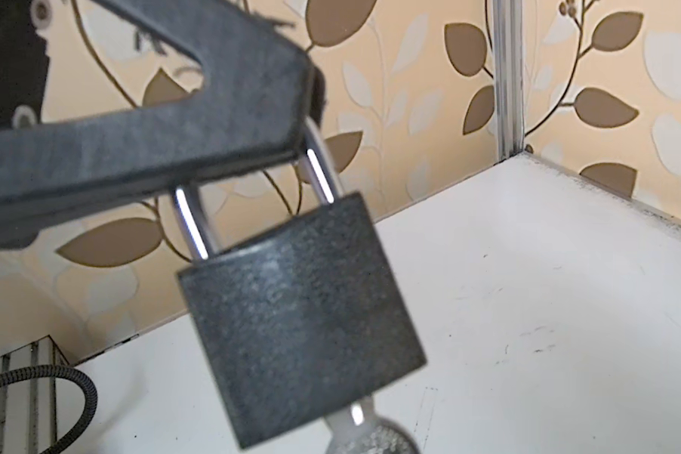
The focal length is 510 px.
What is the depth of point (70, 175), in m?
0.071
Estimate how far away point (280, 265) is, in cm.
7.7
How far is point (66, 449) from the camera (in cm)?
48.5
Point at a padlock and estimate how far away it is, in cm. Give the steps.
Location: (297, 309)
Edges: (192, 317), (379, 243)
Span in pixels = sqrt((379 - 192)^2 + (317 - 243)^2) = 201 px
Actual span: about 3.0 cm
Distance from the camera = focal length * actual span / span in pixels = 510 * 3.0 / 201 = 7.6 cm
